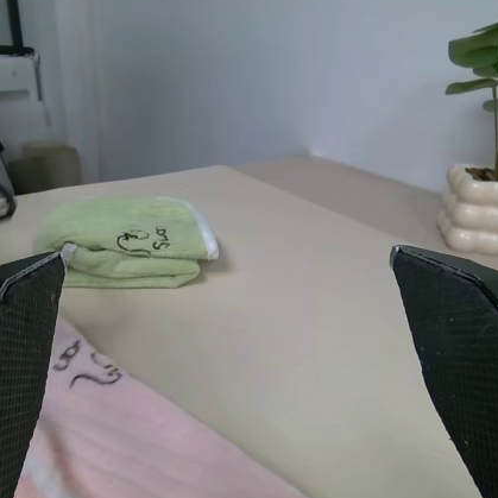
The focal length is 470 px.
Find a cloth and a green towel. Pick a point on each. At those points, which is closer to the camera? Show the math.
Cloth: at (119, 456), depth ≈ 25.2 cm
Green towel: at (132, 243), depth ≈ 43.3 cm
Comparison: 25.2 < 43.3
Answer: cloth
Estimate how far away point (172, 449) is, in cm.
25.5
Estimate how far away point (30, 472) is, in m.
0.246
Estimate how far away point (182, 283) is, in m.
0.438
